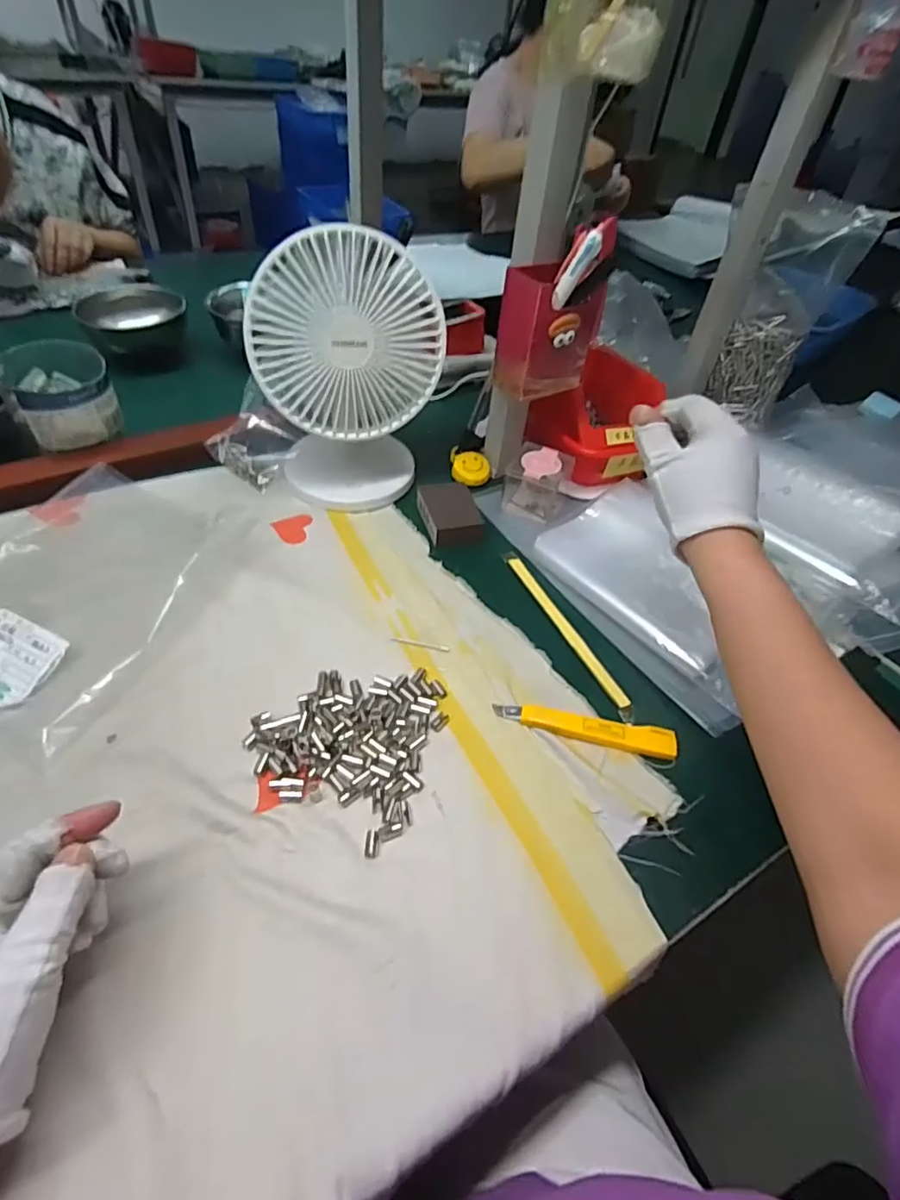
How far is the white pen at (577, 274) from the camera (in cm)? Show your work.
Edge pixels: (598, 227), (557, 311)
Physical span across the line of sight ≈ 7.4 cm
Apparent span = √((598 - 557)² + (311 - 227)²) = 93 px
Focal length ≈ 580 px
Distance = focal length × physical span / apparent span = 580 × 7.4 / 93 = 46.2 cm
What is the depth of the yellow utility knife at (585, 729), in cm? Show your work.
Edge pixels: (493, 708), (678, 749)
Physical span across the line of sight ≈ 13.9 cm
Apparent span = √((678 - 493)² + (749 - 708)²) = 189 px
Distance = focal length × physical span / apparent span = 580 × 13.9 / 189 = 42.7 cm
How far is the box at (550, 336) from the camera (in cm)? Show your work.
Edge pixels: (551, 263), (551, 395)
Physical span across the line of sight ≈ 11.7 cm
Apparent span = 395 - 263 = 132 px
Distance = focal length × physical span / apparent span = 580 × 11.7 / 132 = 51.4 cm
